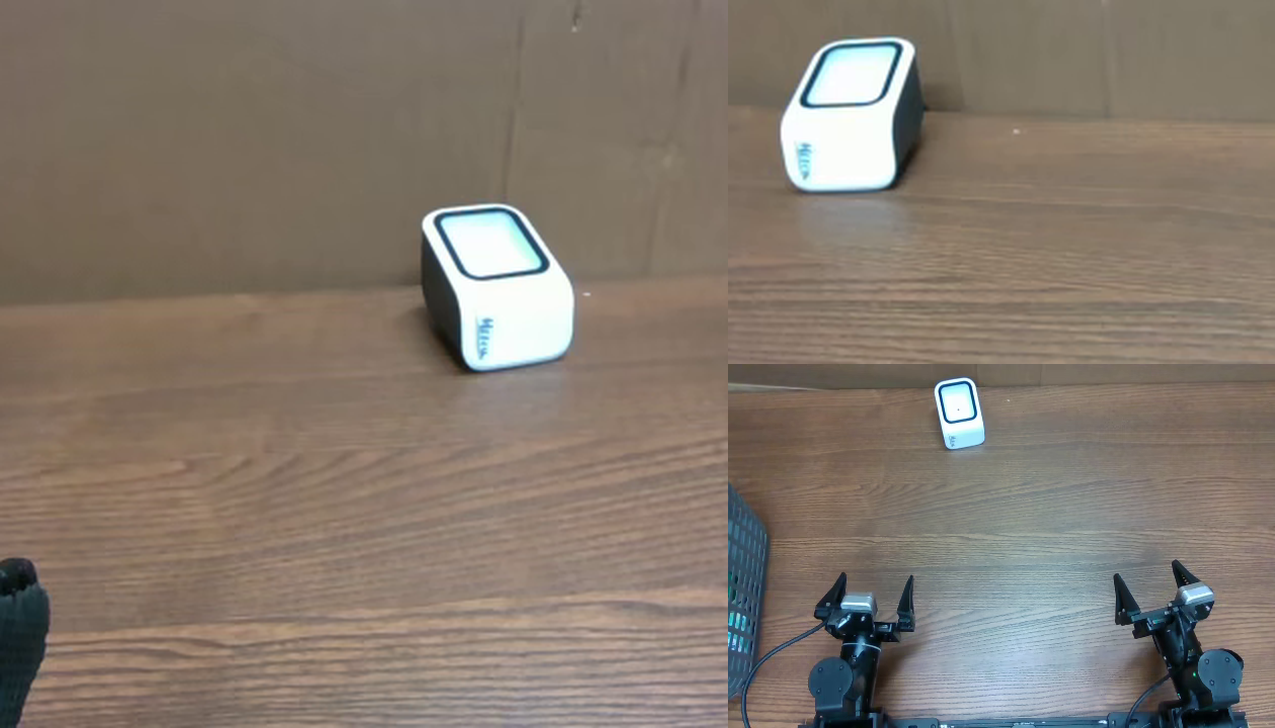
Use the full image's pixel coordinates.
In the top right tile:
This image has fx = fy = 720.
estimated depth of the scanner at x=856, y=115 = 54.1cm.
required jaw opening for the scanner at x=856, y=115 = 10.7cm.
